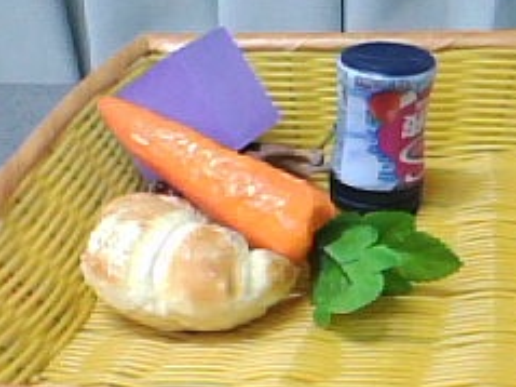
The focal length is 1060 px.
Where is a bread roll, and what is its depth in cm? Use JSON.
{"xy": [163, 264], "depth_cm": 42.9}
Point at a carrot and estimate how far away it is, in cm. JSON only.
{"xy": [273, 206], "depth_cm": 46.8}
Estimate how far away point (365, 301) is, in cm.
43.2
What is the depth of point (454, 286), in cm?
47.8
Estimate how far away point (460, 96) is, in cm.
60.8
